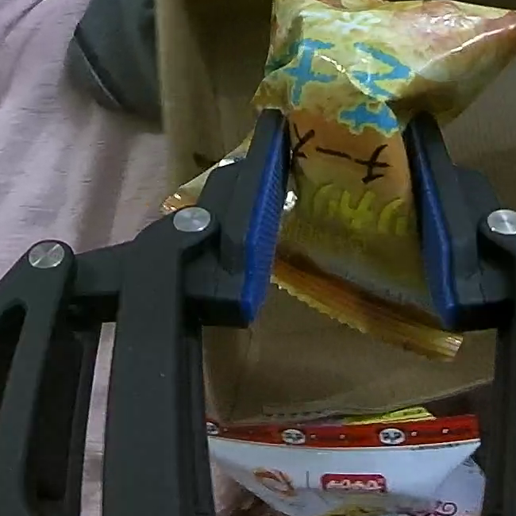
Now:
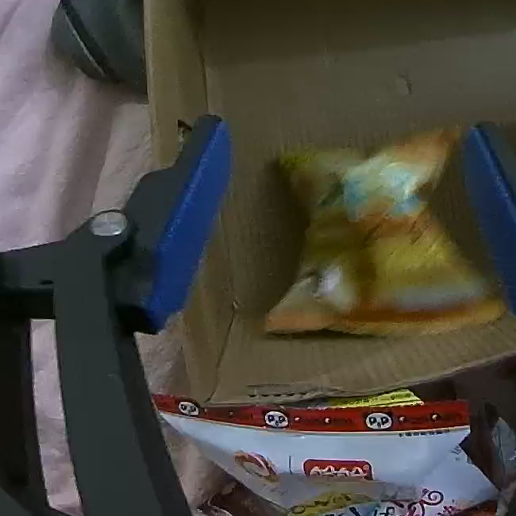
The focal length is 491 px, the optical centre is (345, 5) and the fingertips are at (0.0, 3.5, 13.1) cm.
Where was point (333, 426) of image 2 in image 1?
[349, 442]
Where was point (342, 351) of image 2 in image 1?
[356, 371]
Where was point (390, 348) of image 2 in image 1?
[404, 367]
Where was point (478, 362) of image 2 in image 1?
[488, 379]
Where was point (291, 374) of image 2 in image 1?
[306, 394]
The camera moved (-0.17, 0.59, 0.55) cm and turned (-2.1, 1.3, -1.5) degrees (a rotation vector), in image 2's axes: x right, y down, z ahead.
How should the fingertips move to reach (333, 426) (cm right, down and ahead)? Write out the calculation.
Match in image 1: (349, 442)
Lens distortion: too large to triangulate
Depth ≈ 10.4 cm
Right of the camera ≈ -0.4 cm
Down from the camera ≈ 12.3 cm
From the fingertips = (right, down, depth) − fingertips = (-0.4, 12.3, 10.4) − (0.0, 3.5, 13.1) = (-0.4, 8.8, -2.7) cm
Would the fingertips close on that exact spot? no
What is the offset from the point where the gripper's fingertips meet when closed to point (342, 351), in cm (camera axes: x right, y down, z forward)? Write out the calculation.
Match in image 1: (356, 371)
Lens distortion: too large to triangulate
Depth ≈ 15.0 cm
Right of the camera ≈ -0.1 cm
Down from the camera ≈ 12.9 cm
From the fingertips = (right, down, depth) − fingertips = (-0.1, 12.9, 15.0) − (0.0, 3.5, 13.1) = (-0.1, 9.4, 1.9) cm
Would the fingertips close on that exact spot? no
